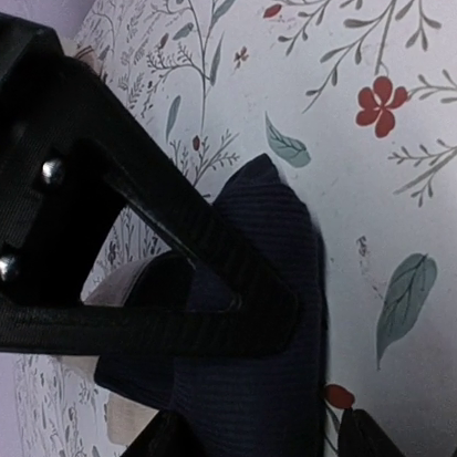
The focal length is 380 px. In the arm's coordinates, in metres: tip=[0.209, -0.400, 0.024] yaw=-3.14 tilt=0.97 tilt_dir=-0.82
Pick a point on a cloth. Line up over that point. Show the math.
Cloth: pixel (253, 411)
Going straight down, the gripper lands at: (262, 427)
Error right in the image ≈ 0.009 m, after correcting for the viewing angle (in raw pixels, the point is left of the landing spot)
Error up in the image ≈ 0.009 m
Image right, in the arm's axes = (cos(yaw), sin(yaw)) = (cos(-3.14), sin(-3.14)) = (-1.000, -0.002)
Image up, in the arm's axes = (-sin(yaw), cos(yaw)) = (0.002, -1.000)
Move = error right × image right + error up × image up = 0.009 × (-1.000, -0.002) + 0.009 × (0.002, -1.000) = (-0.009, -0.009) m
Target = tip + move = (0.209, -0.400) + (-0.009, -0.009) = (0.200, -0.409) m
Distance to move = √((-0.009)² + (-0.009)²) = 0.013 m
Lined up before moving (within 0.02 m)? 0.013 < 0.02, so yes
